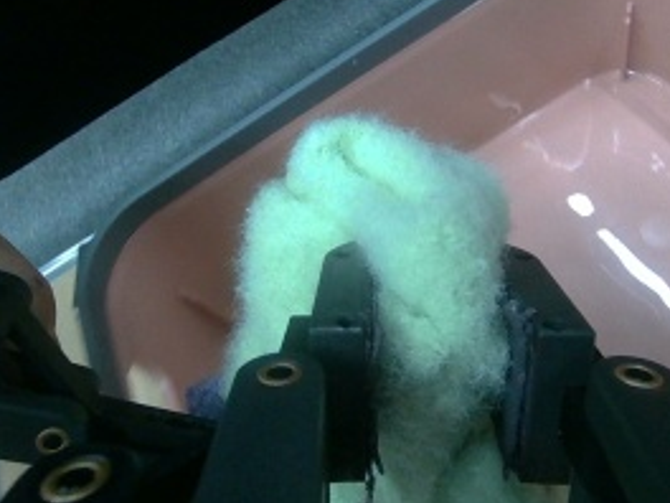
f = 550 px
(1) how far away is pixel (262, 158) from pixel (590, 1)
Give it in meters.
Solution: 0.153 meters.
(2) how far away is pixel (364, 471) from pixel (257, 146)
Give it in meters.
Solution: 0.167 meters.
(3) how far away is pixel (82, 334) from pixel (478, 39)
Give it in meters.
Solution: 0.191 meters.
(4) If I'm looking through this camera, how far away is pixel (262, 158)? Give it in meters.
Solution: 0.228 meters.
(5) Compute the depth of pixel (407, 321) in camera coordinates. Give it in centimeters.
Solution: 8.6 centimeters.
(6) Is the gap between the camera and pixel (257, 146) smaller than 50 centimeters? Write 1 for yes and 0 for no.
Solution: 1
